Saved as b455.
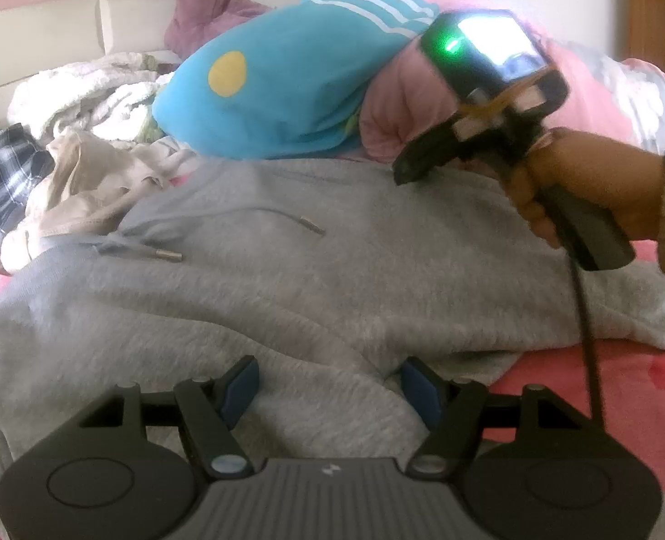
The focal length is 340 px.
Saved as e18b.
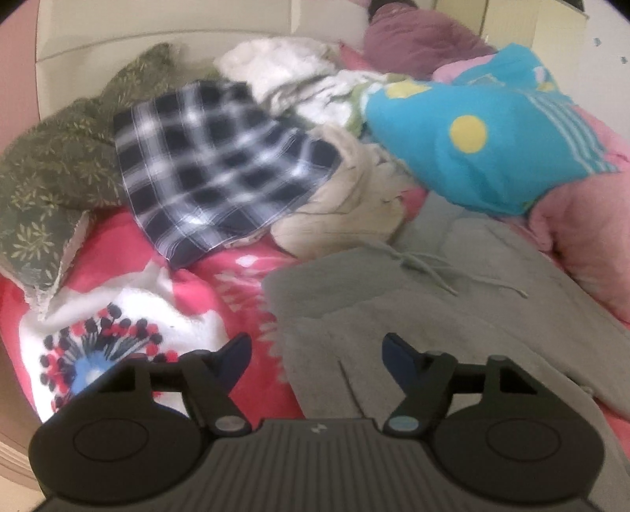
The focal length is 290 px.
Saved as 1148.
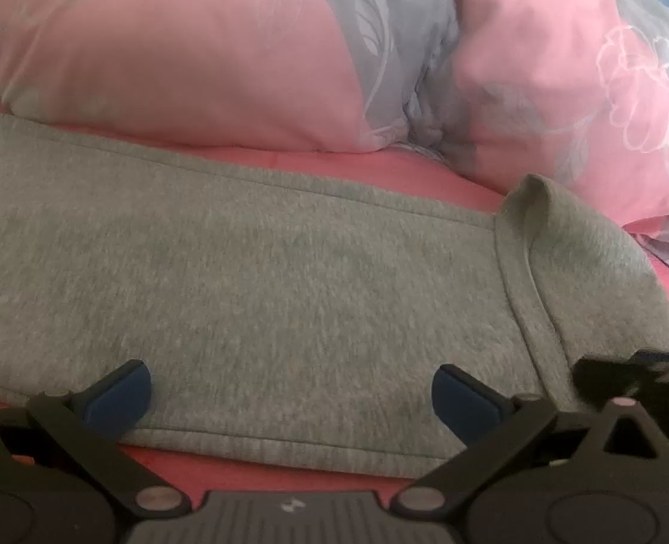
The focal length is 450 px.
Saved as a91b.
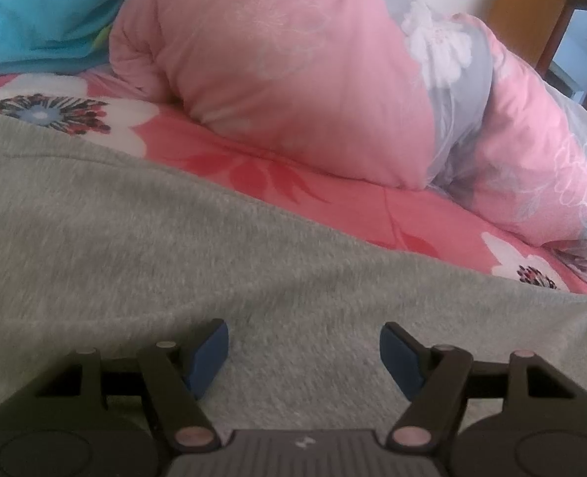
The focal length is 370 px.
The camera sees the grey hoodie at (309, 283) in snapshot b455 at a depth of 19.9 cm.
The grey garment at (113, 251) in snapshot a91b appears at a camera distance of 16.1 cm.
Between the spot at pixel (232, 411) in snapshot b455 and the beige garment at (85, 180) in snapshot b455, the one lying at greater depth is the beige garment at (85, 180) in snapshot b455.
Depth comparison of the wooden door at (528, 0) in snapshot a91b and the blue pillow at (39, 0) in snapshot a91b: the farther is the wooden door.
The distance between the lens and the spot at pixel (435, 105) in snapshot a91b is 38.3 cm.
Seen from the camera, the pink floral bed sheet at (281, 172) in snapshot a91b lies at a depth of 35.1 cm.
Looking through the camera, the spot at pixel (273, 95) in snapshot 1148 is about 27.4 cm away.
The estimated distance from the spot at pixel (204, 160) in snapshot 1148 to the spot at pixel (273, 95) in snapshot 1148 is 6.5 cm.
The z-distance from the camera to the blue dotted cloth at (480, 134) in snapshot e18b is 34.3 cm.
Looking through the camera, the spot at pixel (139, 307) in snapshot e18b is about 20.5 cm away.
